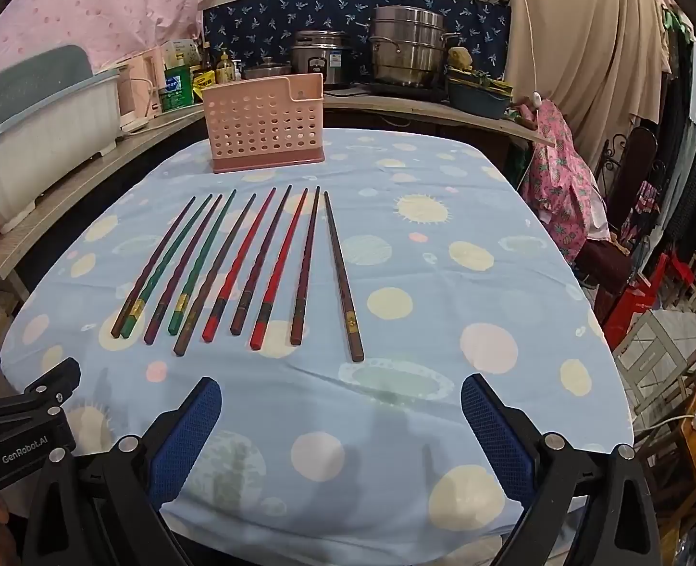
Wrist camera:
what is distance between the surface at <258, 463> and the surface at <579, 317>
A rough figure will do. 29 cm
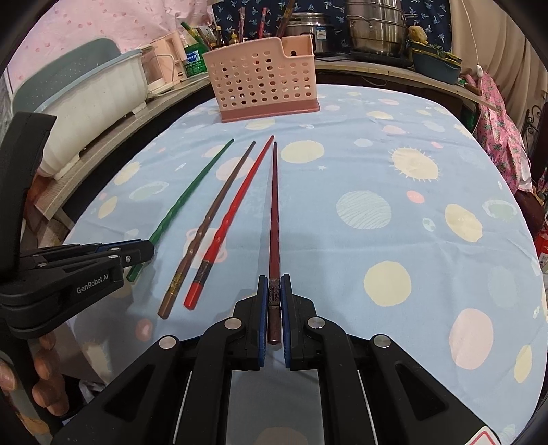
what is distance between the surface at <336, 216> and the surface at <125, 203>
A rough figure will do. 28 cm
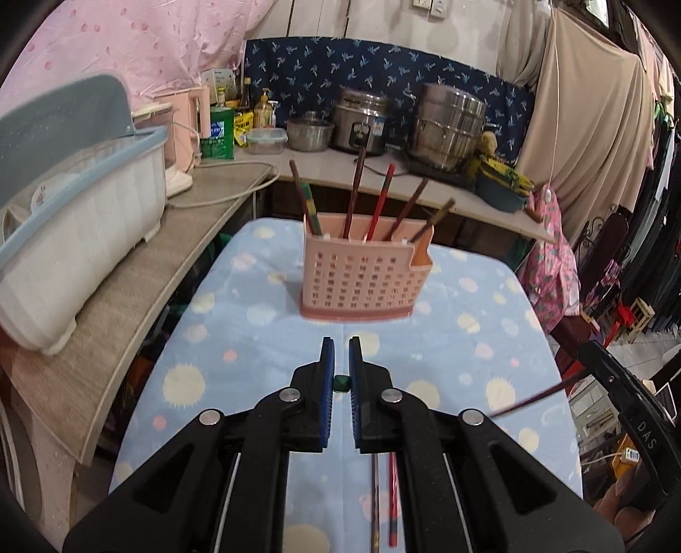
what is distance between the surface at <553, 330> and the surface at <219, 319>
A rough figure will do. 129 cm
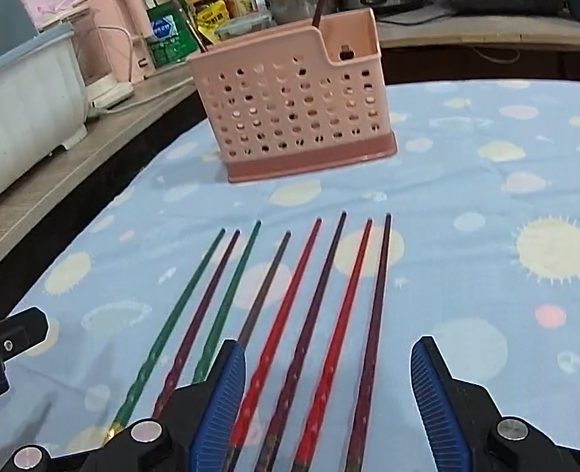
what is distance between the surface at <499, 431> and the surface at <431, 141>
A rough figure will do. 38 cm
